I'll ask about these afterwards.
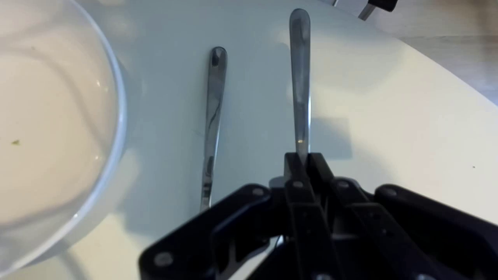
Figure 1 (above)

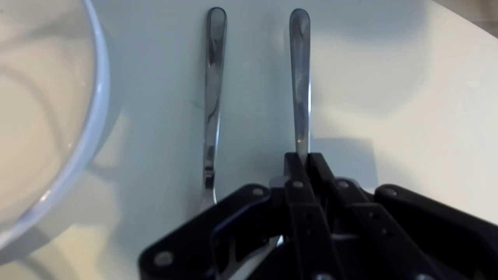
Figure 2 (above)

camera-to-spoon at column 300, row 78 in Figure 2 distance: 18.1 cm
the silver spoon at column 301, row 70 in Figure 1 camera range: 17.7 cm
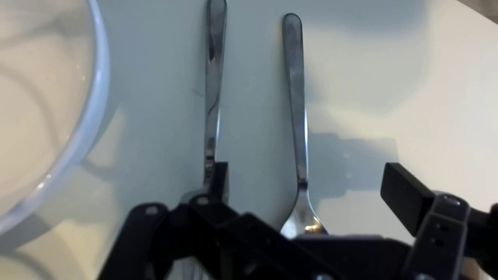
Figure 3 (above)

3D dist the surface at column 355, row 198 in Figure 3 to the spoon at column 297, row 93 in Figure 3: 7.5 cm
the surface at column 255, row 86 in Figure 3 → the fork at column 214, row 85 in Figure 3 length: 2.6 cm
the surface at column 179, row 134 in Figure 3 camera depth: 17.4 cm
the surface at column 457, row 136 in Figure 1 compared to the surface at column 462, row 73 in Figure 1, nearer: the surface at column 457, row 136 in Figure 1
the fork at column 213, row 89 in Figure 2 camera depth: 18.1 cm
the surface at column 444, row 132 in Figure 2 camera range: 19.2 cm
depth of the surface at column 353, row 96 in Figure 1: 22.5 cm
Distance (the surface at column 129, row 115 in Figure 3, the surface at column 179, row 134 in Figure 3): 3.2 cm
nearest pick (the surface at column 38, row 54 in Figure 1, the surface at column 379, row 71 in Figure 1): the surface at column 38, row 54 in Figure 1
